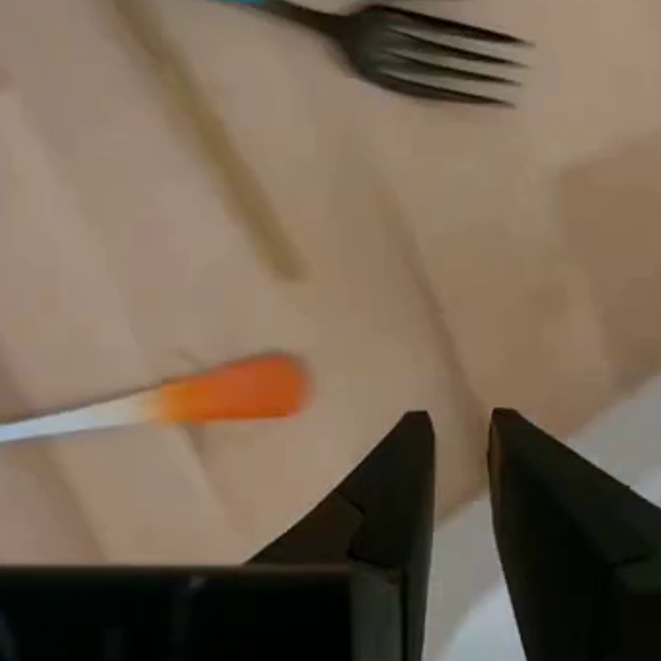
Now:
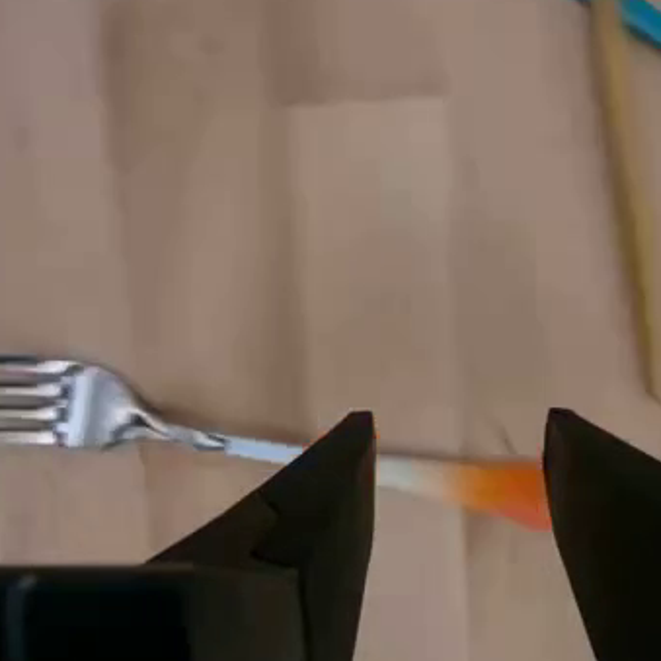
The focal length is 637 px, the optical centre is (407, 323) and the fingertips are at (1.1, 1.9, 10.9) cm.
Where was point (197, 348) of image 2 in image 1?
out of view
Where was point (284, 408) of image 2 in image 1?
[2, 395]
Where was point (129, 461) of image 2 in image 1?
out of view
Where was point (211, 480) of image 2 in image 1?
out of view
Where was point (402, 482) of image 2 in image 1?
[116, 419]
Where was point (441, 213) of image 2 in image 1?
[53, 188]
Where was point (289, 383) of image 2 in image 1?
out of view
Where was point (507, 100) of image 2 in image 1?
[63, 70]
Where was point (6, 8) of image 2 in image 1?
out of view
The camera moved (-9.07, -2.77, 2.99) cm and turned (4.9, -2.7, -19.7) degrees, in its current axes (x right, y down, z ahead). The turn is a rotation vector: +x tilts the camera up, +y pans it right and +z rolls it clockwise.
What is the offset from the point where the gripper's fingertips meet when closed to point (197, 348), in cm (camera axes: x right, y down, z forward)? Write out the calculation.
Same point in image 1: out of view, so can't triangulate
Depth by eye: about 17.9 cm
Right of the camera = (x - centre x) * depth / focal length = (197 - 407) * 17.9 / 637 = -5.9 cm
Down from the camera = (y - centre y) * depth / focal length = (348 - 323) * 17.9 / 637 = 0.7 cm
From the fingertips = (right, down, depth) - fingertips = (-5.9, 0.7, 17.9) - (1.1, 1.9, 10.9) = (-7.0, -1.2, 7.0) cm
Between the fingers? no
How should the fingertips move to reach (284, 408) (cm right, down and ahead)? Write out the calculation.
Same point in image 1: (2, 395)
Lens distortion: small
With the camera's turn undone = (2, 395) rotated by (-4.9, 2.7, 19.7) degrees = (31, 314)
Shift in x = 31 - 284 = -253 px
Pixels from centre = 31 - 407 = -376 px
Depth = (focal length * move right - pixels from centre * move ahead) / shift = (637 * (-9.07) - (-376) * 2.99) / (-253) = (-5777.59 - (-1124.24)) / (-253) = -4653.35 / (-253) = 18.4 cm
Right of the camera = (x - centre x) * depth / focal length = (284 - 407) * 18.4 / 637 = -3.6 cm
Down from the camera = (y - centre y) * depth / focal length = (408 - 323) * 18.4 / 637 = 2.5 cm
From the fingertips = (right, down, depth) - fingertips = (-3.6, 2.5, 18.4) - (1.1, 1.9, 10.9) = (-4.7, 0.6, 7.5) cm
Between the fingers? no
